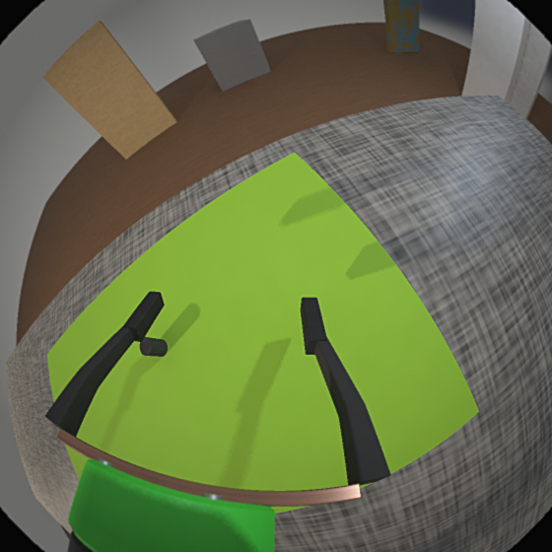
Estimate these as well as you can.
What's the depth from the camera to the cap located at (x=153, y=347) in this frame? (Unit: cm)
About 17 centimeters
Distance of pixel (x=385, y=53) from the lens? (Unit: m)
About 1.33 meters
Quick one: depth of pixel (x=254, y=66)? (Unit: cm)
About 147 centimeters
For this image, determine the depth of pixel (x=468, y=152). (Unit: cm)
About 17 centimeters
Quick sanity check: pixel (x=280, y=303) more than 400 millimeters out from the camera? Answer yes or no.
No
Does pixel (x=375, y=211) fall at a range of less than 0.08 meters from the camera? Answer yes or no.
No
